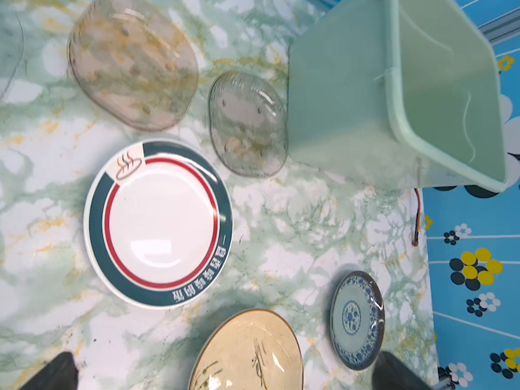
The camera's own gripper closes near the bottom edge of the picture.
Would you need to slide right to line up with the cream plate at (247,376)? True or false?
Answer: True
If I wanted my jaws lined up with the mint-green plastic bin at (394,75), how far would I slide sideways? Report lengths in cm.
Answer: 19.5 cm right
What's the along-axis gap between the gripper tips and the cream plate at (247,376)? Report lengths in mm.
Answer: 200 mm
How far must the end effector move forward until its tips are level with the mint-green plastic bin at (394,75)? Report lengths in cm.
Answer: 29.9 cm
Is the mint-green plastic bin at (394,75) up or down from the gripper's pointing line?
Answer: Up
